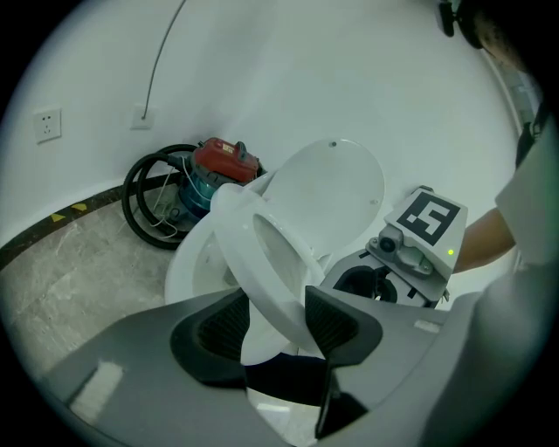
Compute the depth of the spot at (189,115) in camera coordinates. Round it.
42 cm

Work out how far the red vacuum cleaner seen at (224,161) is from the camera's viewpoint. Round it.
48 cm

depth of the spot at (293,326)
Round it.
9 cm

Need the farther of the spot at (242,304) and the spot at (210,185) from the camera.
The spot at (210,185)

What's the camera's distance to the spot at (325,153)? Round it.
40 cm

More than 40 cm between the camera and the spot at (168,191)? Reply YES or NO.
YES

